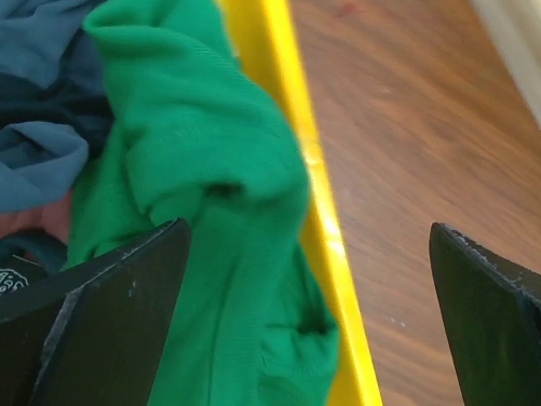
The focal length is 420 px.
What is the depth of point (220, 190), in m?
0.17
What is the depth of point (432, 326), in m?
0.31
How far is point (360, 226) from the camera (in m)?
0.29
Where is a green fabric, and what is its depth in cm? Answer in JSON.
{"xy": [202, 152], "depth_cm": 15.0}
